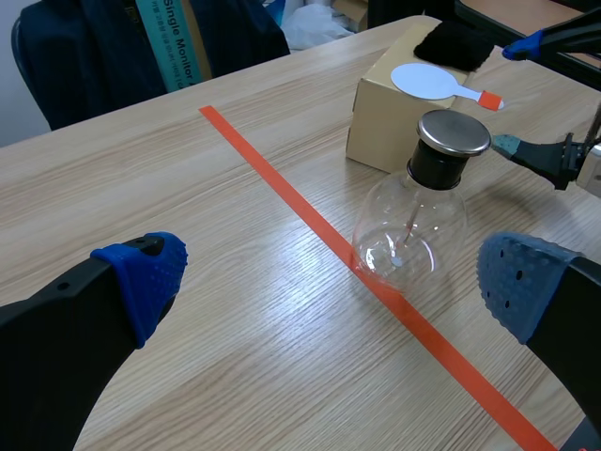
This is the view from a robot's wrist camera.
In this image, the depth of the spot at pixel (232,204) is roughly 39.6cm.
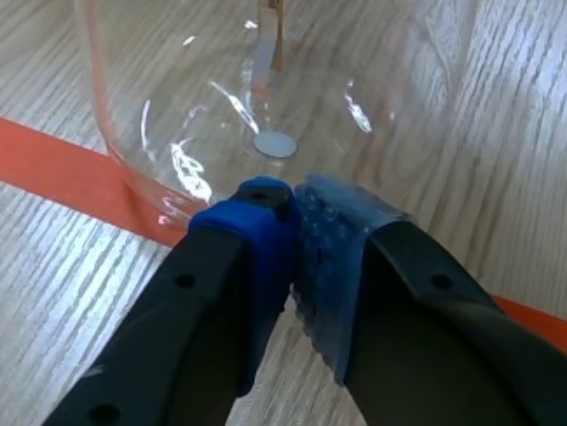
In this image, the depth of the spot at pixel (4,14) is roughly 22.5cm.
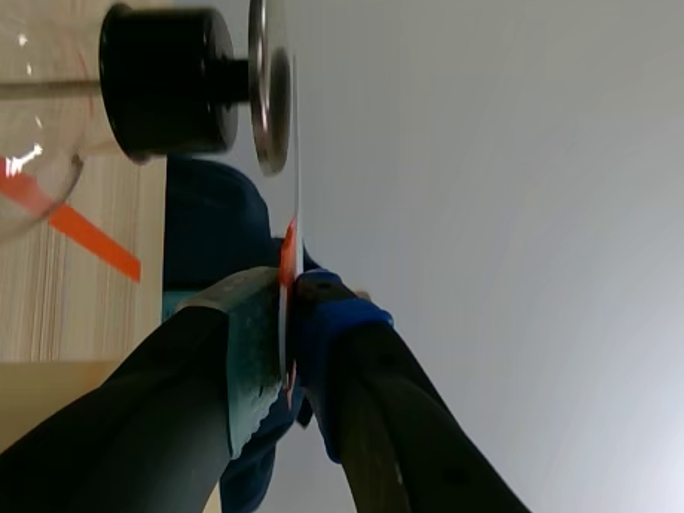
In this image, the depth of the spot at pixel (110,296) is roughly 44.9cm.
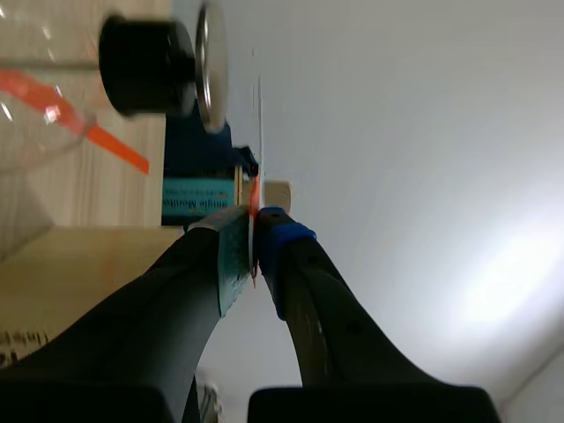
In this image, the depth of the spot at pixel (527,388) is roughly 211.2cm.
